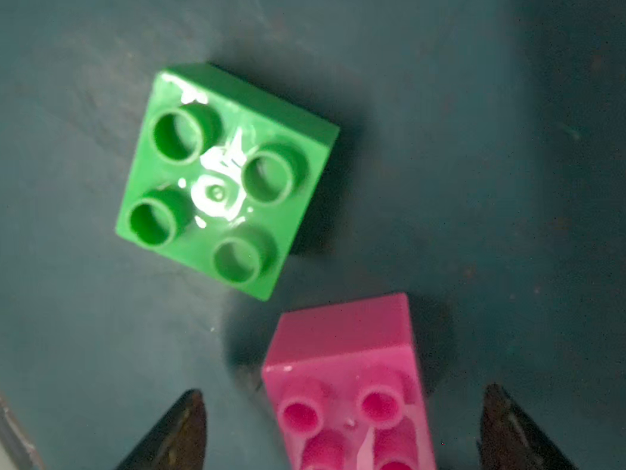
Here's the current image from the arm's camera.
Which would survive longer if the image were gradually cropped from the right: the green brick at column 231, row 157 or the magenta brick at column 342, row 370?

the green brick

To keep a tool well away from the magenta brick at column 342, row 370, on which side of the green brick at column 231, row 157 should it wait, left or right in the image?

left

